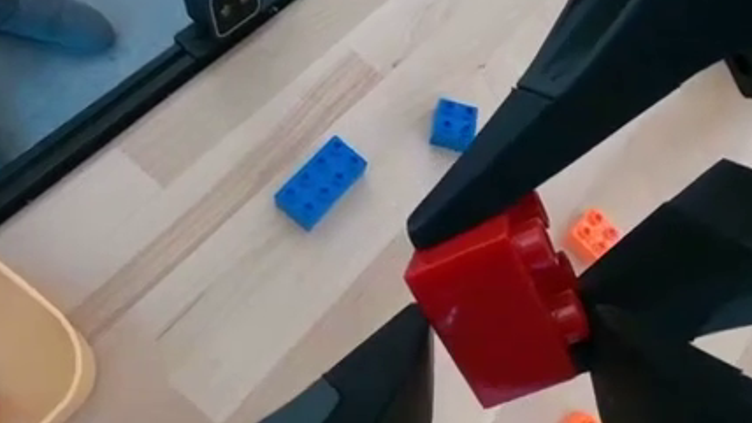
Operator: If the red block at pixel [505, 297] swapped spots with whatever lies at the centre of the frame, would the centre item head right or left?
1: left
2: right
Robot: 2
Operator: Sliding the camera sideways to centre the red block at pixel [505, 297], which way should it move, right or left?
1: left
2: right
Robot: 2
